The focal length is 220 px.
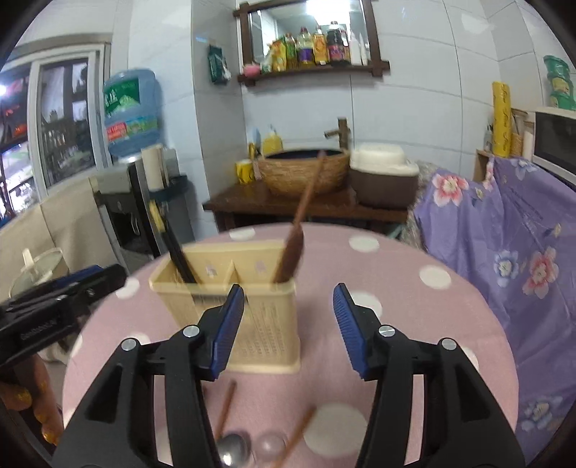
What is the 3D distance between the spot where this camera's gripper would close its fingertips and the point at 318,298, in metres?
0.249

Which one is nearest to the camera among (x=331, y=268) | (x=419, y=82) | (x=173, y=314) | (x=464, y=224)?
(x=173, y=314)

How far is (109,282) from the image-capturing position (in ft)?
0.378

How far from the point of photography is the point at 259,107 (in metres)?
1.056

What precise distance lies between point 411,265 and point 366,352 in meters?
0.404

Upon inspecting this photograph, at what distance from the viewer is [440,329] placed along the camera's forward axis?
256 millimetres

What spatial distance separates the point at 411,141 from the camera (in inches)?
35.88

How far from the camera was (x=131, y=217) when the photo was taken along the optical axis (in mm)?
792

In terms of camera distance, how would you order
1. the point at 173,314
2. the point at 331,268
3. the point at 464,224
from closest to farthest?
1. the point at 173,314
2. the point at 331,268
3. the point at 464,224

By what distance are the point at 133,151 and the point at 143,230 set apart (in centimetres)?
34.6

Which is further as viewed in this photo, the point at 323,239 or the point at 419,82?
the point at 419,82

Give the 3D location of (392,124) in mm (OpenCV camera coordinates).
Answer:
(506, -526, 903)

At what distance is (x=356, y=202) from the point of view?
734 mm

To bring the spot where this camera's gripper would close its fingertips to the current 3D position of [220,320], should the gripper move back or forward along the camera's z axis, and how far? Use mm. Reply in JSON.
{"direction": "back", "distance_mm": 43}

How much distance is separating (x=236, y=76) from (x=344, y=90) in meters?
0.577

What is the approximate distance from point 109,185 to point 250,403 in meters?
0.969

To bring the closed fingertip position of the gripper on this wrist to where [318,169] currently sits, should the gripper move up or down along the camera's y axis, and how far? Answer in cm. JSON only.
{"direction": "up", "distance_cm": 10.0}

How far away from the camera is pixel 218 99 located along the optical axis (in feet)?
2.854

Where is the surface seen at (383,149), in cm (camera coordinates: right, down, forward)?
(29.1, -25.5, 60.6)

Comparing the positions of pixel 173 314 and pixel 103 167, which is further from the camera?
pixel 103 167

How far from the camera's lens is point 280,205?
77.1 centimetres

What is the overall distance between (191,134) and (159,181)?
255 millimetres

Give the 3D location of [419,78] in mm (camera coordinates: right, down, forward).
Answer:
(634, -744, 733)

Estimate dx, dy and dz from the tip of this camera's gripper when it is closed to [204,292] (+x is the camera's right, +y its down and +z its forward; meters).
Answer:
(-0.073, 0.015, 0.045)

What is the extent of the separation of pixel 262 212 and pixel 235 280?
576mm

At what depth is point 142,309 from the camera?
34.8 centimetres
